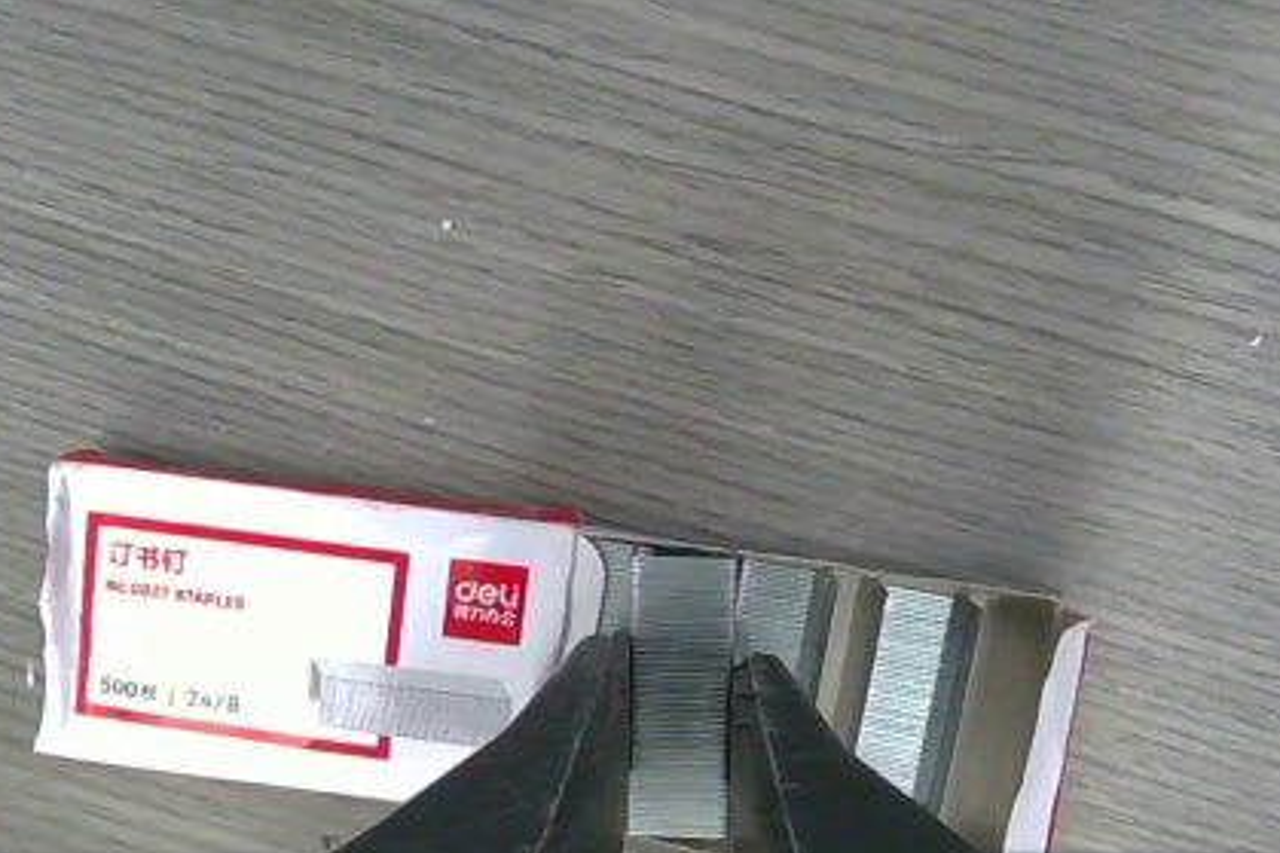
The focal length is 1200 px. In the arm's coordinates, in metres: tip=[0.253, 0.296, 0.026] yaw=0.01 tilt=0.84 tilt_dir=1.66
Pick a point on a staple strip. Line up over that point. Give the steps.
Staple strip: at (685, 689)
Where the gripper would land: (675, 678)
Gap right in the picture ≈ 0.001 m
Gap up in the picture ≈ -0.001 m
Picture right, in the arm's axes = (cos(yaw), sin(yaw)) = (cos(0.01), sin(0.01)) = (1.000, 0.010)
Picture up, in the arm's axes = (-sin(yaw), cos(yaw)) = (-0.010, 1.000)
Move = gap right × picture right + gap up × picture up = 0.001 × (1.000, 0.010) + (-0.001) × (-0.010, 1.000) = (0.001, -0.001) m
Goal = tip + move = (0.253, 0.296) + (0.001, -0.001) = (0.254, 0.295) m
Length of the move = √(0.001² + (-0.001)²) = 0.001 m
Lined up to begin with (within 0.02 m)? 0.001 < 0.02, so yes
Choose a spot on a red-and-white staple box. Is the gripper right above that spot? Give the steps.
Red-and-white staple box: at (282, 631)
Where the gripper would land: (675, 678)
Gap right in the picture ≈ -0.050 m
Gap up in the picture ≈ 0.005 m
Picture right, in the arm's axes = (cos(yaw), sin(yaw)) = (cos(0.01), sin(0.01)) = (1.000, 0.010)
Picture up, in the arm's axes = (-sin(yaw), cos(yaw)) = (-0.010, 1.000)
Move = gap right × picture right + gap up × picture up = -0.050 × (1.000, 0.010) + 0.005 × (-0.010, 1.000) = (-0.050, 0.005) m
Goal = tip + move = (0.253, 0.296) + (-0.050, 0.005) = (0.203, 0.301) m
Length of the move = √((-0.050)² + 0.005²) = 0.050 m
Lined up (within 0.02 m)? 0.050 ≥ 0.02, so no
